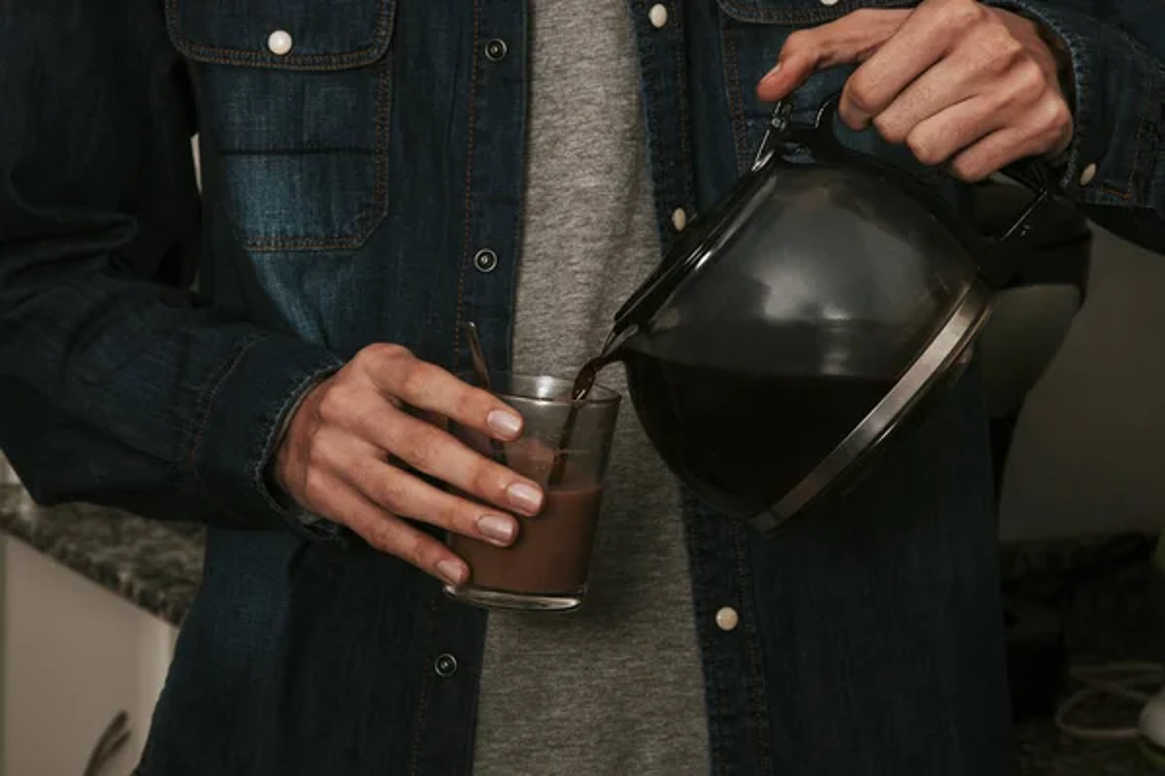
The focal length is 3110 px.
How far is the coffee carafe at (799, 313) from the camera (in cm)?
139.0
